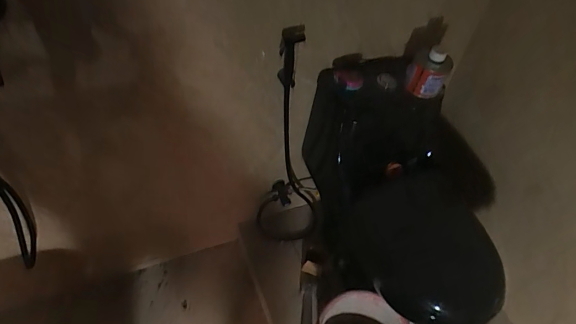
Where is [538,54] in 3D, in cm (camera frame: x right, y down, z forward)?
(76.5, -32.9, 120.8)

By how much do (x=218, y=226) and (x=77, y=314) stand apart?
51.1 centimetres

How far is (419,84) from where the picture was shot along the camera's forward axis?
108.2 centimetres

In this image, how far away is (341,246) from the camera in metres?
1.323

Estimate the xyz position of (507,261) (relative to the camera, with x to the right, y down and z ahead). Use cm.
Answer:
(74.4, 33.6, 133.7)

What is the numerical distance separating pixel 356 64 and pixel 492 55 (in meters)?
0.582

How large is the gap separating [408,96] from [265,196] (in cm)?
56.7

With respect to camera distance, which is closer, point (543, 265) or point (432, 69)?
point (432, 69)

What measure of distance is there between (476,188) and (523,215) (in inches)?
6.61

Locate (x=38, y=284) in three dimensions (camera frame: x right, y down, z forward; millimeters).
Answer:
(-739, 364, 1173)

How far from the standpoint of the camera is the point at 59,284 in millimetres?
1201

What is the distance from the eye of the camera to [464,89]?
4.919 ft

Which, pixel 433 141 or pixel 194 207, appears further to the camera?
pixel 194 207

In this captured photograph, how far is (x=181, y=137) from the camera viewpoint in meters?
1.232

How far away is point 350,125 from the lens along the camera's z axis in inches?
43.42

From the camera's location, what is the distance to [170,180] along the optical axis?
1.343m

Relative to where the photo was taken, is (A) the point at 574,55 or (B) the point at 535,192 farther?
(B) the point at 535,192

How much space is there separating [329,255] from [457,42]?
32.58 inches

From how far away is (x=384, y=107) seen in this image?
1.079 metres

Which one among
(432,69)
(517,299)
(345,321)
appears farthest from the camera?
(517,299)

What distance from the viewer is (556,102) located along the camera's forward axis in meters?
1.088

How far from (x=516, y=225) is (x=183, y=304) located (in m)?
1.145

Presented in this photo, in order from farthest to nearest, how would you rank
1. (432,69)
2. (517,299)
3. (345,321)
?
(517,299) > (345,321) > (432,69)
